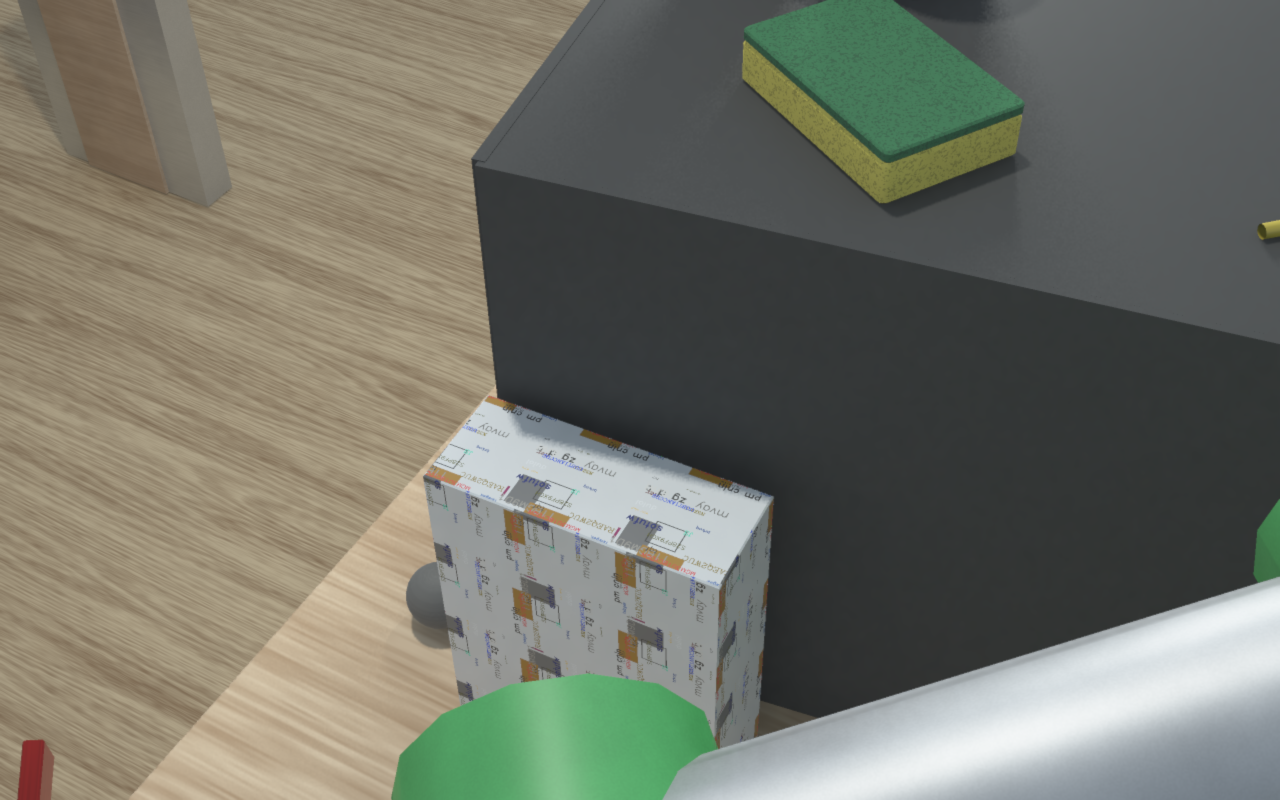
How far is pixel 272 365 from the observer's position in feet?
7.638

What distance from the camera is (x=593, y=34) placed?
2.560 feet

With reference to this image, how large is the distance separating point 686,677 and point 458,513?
0.446ft

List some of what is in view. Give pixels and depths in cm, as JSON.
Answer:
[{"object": "box", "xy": [598, 565], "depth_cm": 74.1}]

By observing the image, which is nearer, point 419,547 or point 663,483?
point 663,483

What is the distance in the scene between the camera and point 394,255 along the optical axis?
2503 mm

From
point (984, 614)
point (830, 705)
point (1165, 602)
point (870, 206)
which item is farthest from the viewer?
point (830, 705)

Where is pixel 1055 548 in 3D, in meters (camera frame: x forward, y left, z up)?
(0.737, -0.193, -0.069)

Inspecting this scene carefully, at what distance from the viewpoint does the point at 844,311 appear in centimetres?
68.5

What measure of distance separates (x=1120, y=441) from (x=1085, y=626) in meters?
0.127

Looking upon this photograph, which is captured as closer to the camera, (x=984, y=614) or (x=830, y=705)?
(x=984, y=614)

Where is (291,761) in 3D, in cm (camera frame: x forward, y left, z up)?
(88.3, 19.4, -20.1)

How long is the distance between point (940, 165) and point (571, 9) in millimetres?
2434

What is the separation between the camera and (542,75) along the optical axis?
0.755m

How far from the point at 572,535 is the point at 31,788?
0.328m

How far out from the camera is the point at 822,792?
0.424 metres

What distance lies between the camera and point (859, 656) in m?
0.846

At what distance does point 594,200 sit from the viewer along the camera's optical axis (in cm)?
69.4
